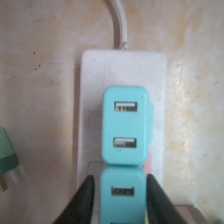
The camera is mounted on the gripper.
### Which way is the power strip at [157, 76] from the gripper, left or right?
right

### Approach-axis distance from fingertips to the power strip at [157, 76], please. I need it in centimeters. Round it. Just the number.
5

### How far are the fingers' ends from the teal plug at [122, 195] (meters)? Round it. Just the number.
0.03

